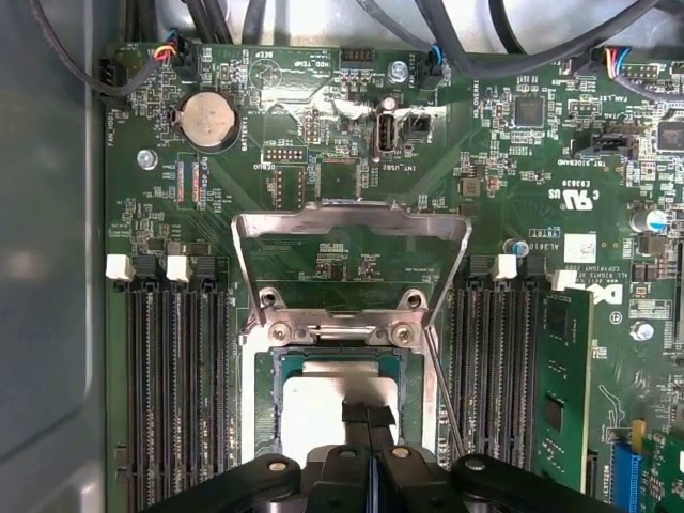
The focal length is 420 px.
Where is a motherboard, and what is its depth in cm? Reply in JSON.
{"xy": [516, 232], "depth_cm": 16.7}
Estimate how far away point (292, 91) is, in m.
0.162
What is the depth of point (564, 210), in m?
0.167
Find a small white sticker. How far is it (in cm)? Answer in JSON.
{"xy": [580, 245], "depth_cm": 16.8}
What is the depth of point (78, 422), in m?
0.150
